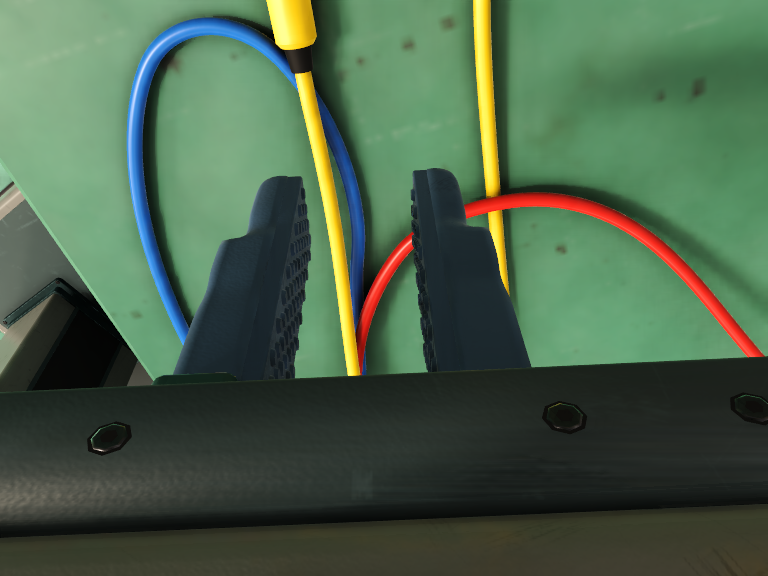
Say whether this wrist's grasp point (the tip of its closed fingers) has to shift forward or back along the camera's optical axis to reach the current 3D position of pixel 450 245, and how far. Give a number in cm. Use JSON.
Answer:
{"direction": "back", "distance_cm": 3.7}

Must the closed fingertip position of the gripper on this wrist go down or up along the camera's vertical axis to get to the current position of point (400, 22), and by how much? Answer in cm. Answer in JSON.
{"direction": "up", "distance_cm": 7.7}

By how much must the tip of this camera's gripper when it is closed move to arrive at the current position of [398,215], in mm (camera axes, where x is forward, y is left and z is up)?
(121, -12, 12)

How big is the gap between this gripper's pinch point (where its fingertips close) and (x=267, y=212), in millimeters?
29

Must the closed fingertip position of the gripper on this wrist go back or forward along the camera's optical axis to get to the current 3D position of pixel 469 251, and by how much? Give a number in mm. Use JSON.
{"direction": "back", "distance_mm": 39}

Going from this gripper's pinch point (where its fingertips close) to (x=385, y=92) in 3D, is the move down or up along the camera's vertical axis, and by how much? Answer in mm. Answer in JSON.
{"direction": "up", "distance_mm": 56}

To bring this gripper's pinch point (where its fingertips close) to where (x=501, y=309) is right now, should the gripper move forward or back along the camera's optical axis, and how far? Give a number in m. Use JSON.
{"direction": "back", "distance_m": 0.054}

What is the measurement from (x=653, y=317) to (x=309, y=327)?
169 millimetres

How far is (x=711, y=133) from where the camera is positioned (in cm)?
26.6

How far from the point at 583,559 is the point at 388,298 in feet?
0.831

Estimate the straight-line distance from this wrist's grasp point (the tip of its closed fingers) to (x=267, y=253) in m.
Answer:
0.042

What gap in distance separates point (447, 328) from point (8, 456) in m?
0.063

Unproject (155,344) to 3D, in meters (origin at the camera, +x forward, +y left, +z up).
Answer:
(0.321, 0.113, -0.028)

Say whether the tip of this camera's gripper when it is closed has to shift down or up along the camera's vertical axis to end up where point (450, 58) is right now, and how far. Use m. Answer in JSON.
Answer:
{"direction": "up", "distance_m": 0.067}

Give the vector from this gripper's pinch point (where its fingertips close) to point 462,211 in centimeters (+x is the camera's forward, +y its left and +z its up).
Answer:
(-2.2, -2.3, -0.3)

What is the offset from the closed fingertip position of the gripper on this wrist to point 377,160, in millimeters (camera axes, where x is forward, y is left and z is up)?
(106, -3, 33)

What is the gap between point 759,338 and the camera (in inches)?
13.01

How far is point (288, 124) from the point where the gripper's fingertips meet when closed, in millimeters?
110

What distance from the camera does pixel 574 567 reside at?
0.056 metres

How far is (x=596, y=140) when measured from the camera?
266 mm
